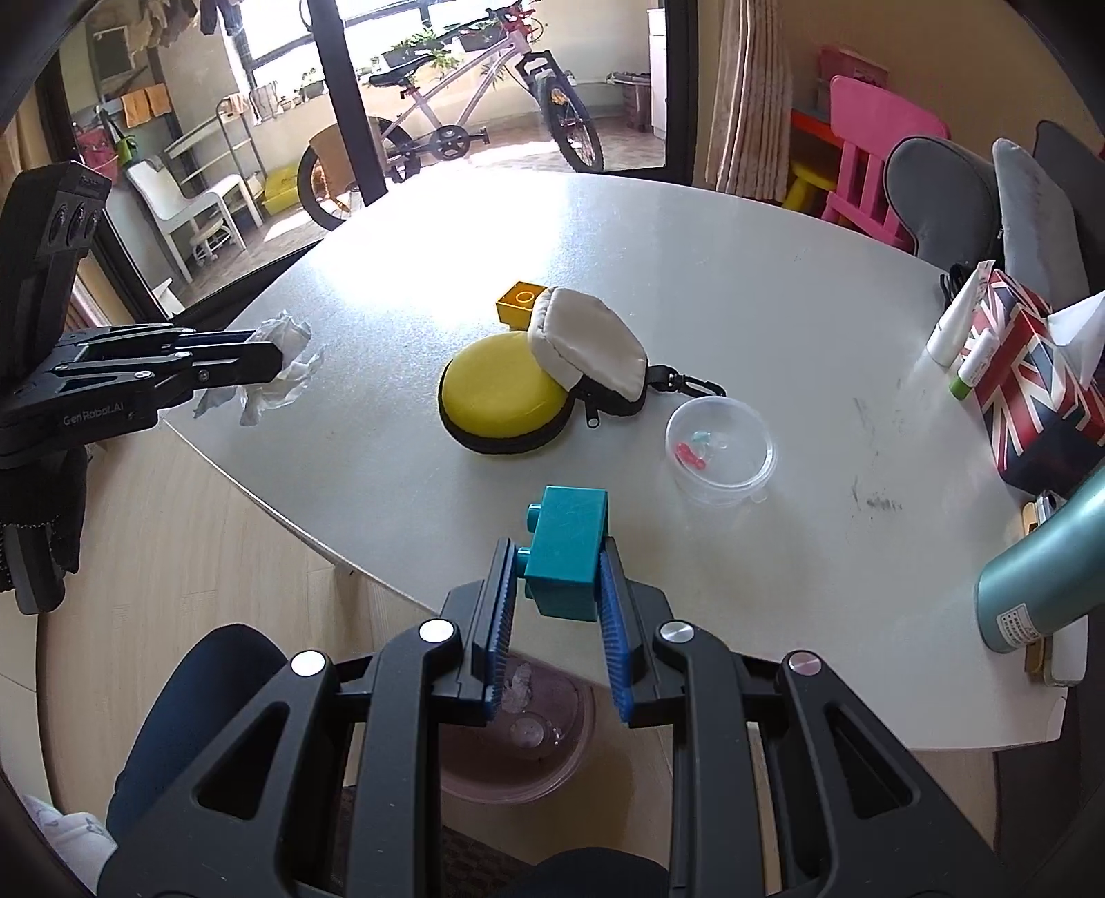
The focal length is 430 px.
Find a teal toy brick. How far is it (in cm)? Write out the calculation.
Location: (565, 525)
Edges: (530, 547), (598, 556)
Size in pixels = sqrt((598 - 530)^2 + (556 - 547)^2) = 69 px
Real size: about 1.9 cm
Distance from the camera = focal length * real size / size in pixels = 430 * 1.9 / 69 = 11.8 cm
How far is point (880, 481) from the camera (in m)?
0.20
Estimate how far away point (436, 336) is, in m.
0.31
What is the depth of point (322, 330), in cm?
34.3
